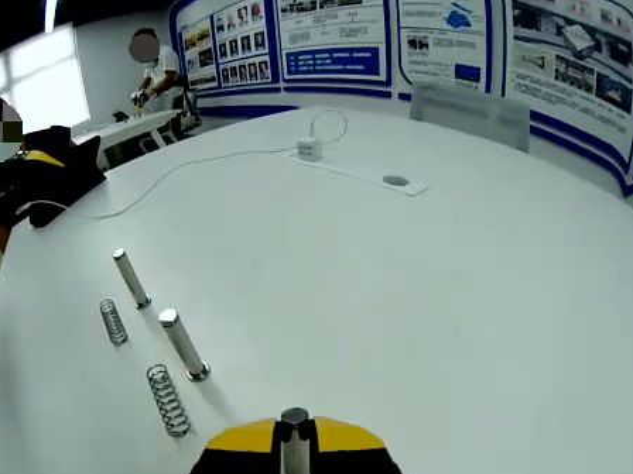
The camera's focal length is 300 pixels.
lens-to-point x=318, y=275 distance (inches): 10
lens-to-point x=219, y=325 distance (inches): 8
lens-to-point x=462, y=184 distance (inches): 18
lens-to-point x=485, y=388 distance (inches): 6
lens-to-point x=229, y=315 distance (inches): 9
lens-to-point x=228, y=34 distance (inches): 112
